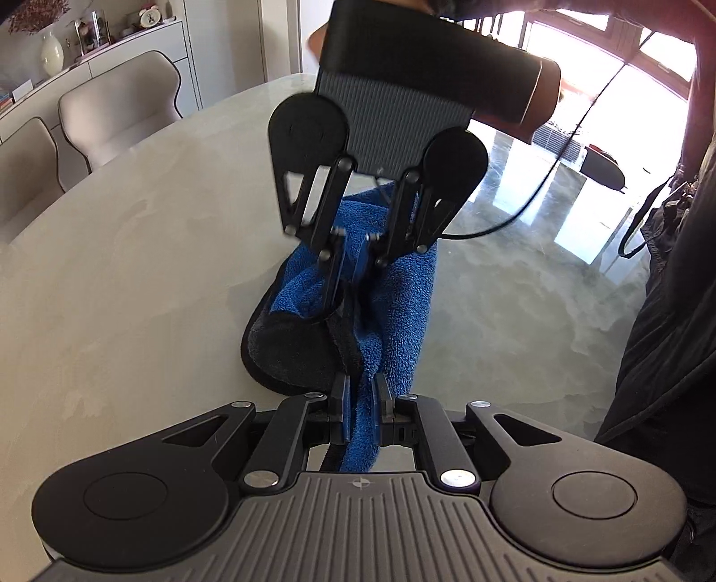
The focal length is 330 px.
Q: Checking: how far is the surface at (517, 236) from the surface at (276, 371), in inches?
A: approximately 11.4 in
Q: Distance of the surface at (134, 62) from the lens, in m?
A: approximately 0.706 m
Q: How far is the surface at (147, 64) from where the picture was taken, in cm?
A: approximately 73.4 cm
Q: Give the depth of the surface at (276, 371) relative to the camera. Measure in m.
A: approximately 0.231 m
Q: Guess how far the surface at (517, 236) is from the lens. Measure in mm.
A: approximately 344 mm
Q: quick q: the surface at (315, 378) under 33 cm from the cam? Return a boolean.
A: true
